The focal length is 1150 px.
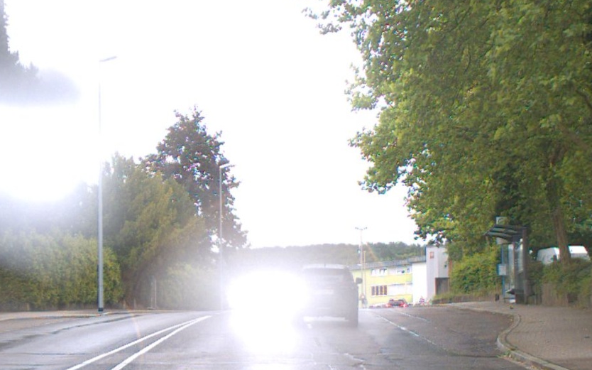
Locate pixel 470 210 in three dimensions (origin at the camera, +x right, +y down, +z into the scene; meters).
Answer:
(8.30, 1.18, 55.45)

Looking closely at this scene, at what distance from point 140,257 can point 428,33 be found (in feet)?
116

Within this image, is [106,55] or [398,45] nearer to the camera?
[398,45]

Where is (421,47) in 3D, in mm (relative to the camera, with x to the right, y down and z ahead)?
(2726, -2866, 25531)

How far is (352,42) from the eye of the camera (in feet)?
94.3

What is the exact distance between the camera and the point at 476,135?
4267 centimetres

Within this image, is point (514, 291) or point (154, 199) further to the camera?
point (154, 199)

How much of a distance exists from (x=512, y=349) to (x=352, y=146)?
2017cm

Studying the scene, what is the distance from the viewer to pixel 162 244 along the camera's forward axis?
6163 centimetres

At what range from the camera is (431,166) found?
4173 cm

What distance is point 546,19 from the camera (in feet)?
70.3

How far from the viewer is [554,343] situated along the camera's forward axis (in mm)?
20806

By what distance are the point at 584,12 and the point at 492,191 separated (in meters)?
30.8

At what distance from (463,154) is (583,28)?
18786 millimetres

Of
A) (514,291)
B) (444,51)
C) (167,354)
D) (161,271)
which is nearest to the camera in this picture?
(167,354)

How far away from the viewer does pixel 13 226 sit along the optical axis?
151 feet

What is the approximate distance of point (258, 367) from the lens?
55.8 feet

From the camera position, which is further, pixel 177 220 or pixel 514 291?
pixel 177 220

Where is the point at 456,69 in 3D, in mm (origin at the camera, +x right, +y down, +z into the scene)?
(3427, -2348, 25026)

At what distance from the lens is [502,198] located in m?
51.0

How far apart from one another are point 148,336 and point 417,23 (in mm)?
8925

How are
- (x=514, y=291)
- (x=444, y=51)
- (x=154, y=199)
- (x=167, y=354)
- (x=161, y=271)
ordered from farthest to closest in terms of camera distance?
(x=161, y=271) > (x=154, y=199) > (x=514, y=291) > (x=444, y=51) > (x=167, y=354)

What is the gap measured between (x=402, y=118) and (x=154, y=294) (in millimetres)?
36524
